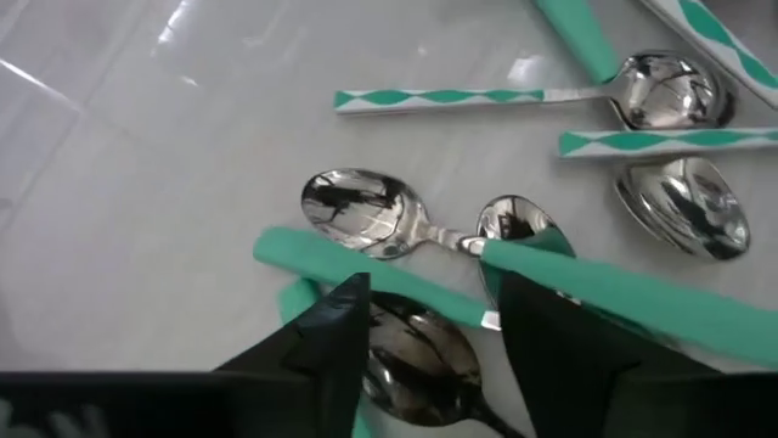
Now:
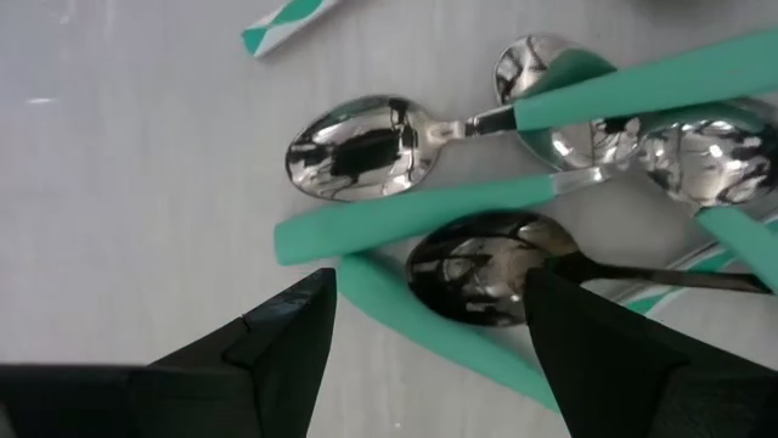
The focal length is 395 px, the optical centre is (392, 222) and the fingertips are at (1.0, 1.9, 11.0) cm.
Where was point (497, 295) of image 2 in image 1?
[390, 382]
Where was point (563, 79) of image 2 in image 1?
[534, 243]
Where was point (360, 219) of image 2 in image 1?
[331, 256]
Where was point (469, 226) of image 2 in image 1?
[403, 306]
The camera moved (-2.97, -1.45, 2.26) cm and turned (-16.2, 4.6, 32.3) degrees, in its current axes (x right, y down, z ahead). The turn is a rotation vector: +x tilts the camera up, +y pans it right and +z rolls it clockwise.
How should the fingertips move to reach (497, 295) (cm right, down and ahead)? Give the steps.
Match in image 1: (390, 382)
Lens distortion: small
Without the rotation = (390, 382) rotated by (16.2, -4.6, -32.3) degrees = (411, 254)
Disparity in x = 411 - 497 = -86 px
Pixels from centre = 411 - 392 = 19 px
Depth = (focal length * move right - pixels from centre * move ahead) / disparity = (395 * (-2.97) - 19 * 2.26) / (-86) = (-1173.15 - 42.94) / (-86) = -1216.09 / (-86) = 14.1 cm
Right of the camera = (x - centre x) * depth / focal length = (497 - 392) * 14.1 / 395 = 3.7 cm
Down from the camera = (y - centre y) * depth / focal length = (295 - 222) * 14.1 / 395 = 2.6 cm
Offset = (right, down, depth) - fingertips = (3.7, 2.6, 14.1) - (1.0, 1.9, 11.0) = (2.7, 0.7, 3.1) cm
Would the fingertips close on that exact spot? no
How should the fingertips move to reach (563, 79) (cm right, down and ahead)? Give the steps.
Match in image 1: (534, 243)
Lens distortion: small
Without the rotation = (534, 243) rotated by (16.2, -4.6, -32.3) degrees = (464, 63)
Disparity in x = 464 - 563 = -99 px
Pixels from centre = 464 - 392 = 72 px
Depth = (focal length * move right - pixels from centre * move ahead) / disparity = (395 * (-2.97) - 72 * 2.26) / (-99) = (-1173.15 - 162.72) / (-99) = -1335.87 / (-99) = 13.5 cm
Right of the camera = (x - centre x) * depth / focal length = (563 - 392) * 13.5 / 395 = 5.8 cm
Down from the camera = (y - centre y) * depth / focal length = (79 - 222) * 13.5 / 395 = -4.9 cm
Offset = (right, down, depth) - fingertips = (5.8, -4.9, 13.5) - (1.0, 1.9, 11.0) = (4.8, -6.8, 2.5) cm
Would the fingertips close on that exact spot? no
